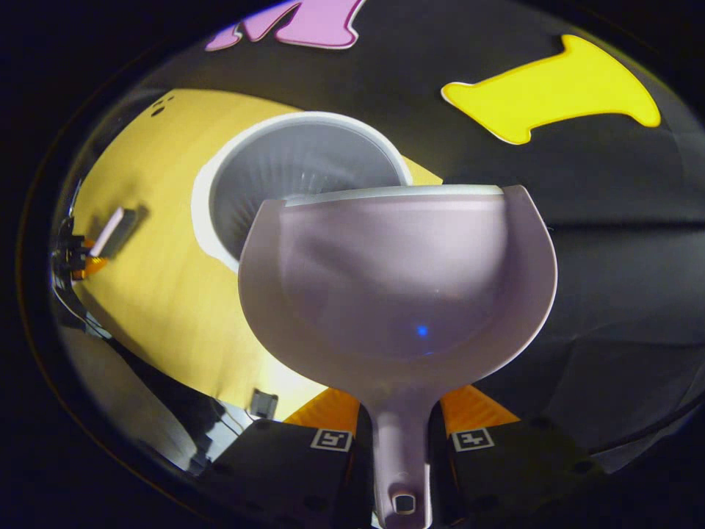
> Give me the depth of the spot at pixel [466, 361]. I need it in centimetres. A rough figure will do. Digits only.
11
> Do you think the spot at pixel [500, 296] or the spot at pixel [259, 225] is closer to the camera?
spot at pixel [500, 296]
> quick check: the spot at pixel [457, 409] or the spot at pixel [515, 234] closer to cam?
spot at pixel [457, 409]
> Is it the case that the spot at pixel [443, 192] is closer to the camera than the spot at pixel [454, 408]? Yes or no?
No.
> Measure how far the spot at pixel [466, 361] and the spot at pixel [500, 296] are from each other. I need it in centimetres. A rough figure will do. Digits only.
6
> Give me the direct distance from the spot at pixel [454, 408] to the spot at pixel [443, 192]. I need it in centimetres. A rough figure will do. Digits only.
15
